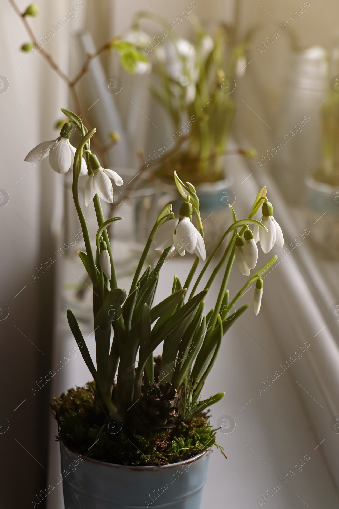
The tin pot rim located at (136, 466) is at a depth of 432 mm.
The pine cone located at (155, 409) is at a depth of 446 mm.
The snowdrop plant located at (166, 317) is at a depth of 457 mm.
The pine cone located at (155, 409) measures 30 mm across.
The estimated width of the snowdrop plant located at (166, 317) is 130 mm.
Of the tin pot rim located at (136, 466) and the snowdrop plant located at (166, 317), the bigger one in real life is the snowdrop plant.
